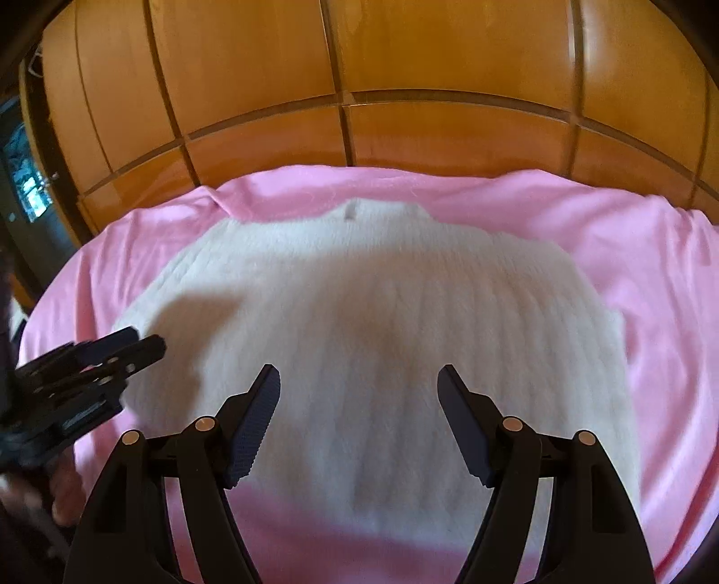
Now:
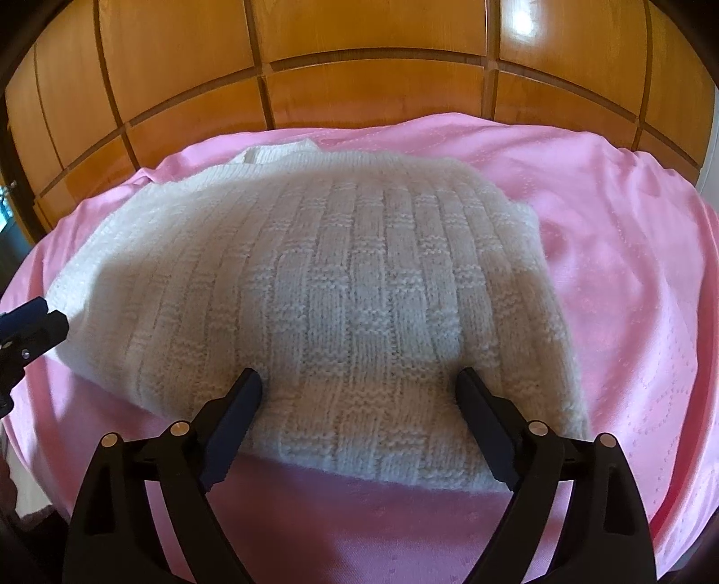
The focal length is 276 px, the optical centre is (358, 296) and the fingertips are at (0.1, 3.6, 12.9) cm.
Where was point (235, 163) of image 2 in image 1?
[335, 221]
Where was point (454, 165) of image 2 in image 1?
[555, 254]
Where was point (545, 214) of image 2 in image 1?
[622, 303]
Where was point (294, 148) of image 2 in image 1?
[401, 209]
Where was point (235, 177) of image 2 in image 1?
[347, 239]
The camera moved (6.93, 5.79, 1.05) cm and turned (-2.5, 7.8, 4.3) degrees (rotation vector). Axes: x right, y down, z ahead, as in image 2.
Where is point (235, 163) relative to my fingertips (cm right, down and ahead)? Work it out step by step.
In image 1: (335, 221)
Lens distortion: too large to triangulate
Depth by eye ≈ 24.6 cm
Right of the camera ≈ -13.1 cm
Down from the camera ≈ -14.1 cm
Offset = (right, down, depth) − fingertips = (-13.1, -14.1, 24.6) − (0.1, 3.6, 12.9) = (-13.2, -17.7, 11.7) cm
If I closed now, would that point be between the fingertips? no
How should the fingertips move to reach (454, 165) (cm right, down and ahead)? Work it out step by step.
In image 1: (555, 254)
Lens distortion: too large to triangulate
Depth by eye ≈ 20.6 cm
Right of the camera ≈ 8.1 cm
Down from the camera ≈ -11.1 cm
Offset = (right, down, depth) − fingertips = (8.1, -11.1, 20.6) − (0.1, 3.6, 12.9) = (8.0, -14.7, 7.7) cm
If I closed now, would that point be between the fingertips? no
